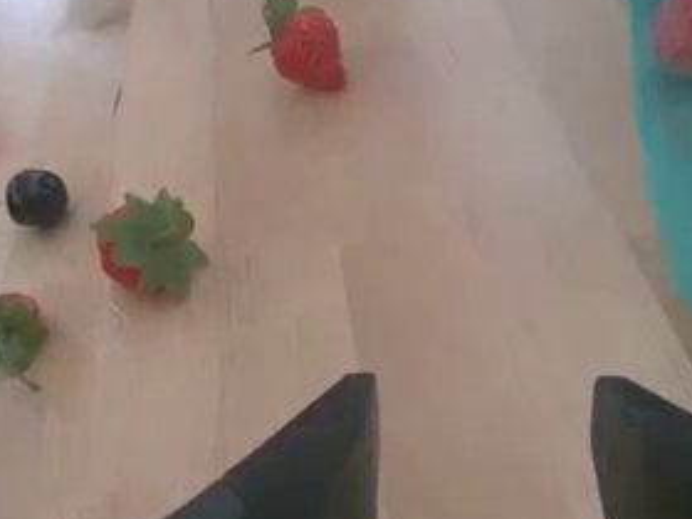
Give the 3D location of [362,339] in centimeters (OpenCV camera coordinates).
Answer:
(0.6, 2.6, 26.3)

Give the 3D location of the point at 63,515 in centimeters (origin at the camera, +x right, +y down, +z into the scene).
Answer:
(-8.7, 7.9, 25.4)

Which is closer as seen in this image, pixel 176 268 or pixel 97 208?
pixel 176 268

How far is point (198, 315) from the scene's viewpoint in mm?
296

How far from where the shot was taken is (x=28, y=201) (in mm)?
355

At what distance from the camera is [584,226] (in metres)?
0.265

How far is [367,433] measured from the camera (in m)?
0.088

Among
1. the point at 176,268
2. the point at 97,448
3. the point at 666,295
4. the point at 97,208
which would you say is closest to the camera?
the point at 666,295

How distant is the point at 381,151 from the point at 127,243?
105 millimetres

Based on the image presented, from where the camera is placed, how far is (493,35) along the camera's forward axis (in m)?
0.357

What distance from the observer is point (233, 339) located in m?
0.282

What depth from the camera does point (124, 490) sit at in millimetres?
253

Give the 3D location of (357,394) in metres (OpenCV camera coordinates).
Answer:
(0.002, 0.016, 0.097)

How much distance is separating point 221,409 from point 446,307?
0.261 feet

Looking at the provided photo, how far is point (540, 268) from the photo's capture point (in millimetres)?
259

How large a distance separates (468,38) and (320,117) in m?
0.076

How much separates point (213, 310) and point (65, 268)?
83 millimetres

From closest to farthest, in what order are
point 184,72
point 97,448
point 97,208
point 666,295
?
point 666,295 → point 97,448 → point 97,208 → point 184,72

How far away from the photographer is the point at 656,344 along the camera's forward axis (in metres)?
0.225

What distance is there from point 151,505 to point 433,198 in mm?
142

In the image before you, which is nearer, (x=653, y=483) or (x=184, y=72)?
(x=653, y=483)

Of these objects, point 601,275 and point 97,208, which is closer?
point 601,275

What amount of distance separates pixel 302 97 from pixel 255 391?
0.524 feet
